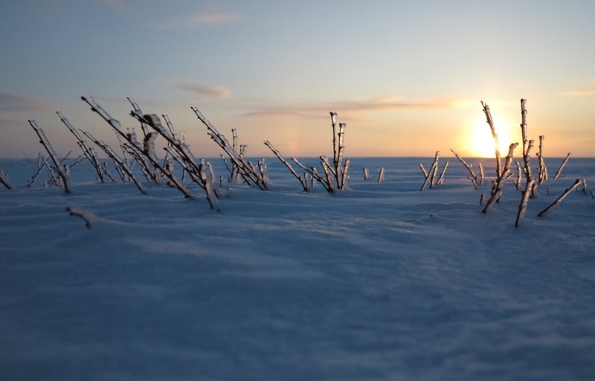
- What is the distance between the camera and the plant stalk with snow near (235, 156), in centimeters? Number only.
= 100.8
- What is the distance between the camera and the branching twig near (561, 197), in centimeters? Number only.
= 82.3
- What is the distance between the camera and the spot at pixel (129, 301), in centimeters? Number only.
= 50.9
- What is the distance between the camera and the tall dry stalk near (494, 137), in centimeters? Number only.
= 79.7
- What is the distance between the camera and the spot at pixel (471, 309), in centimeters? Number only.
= 51.7
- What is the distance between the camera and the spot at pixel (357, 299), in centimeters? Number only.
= 52.5
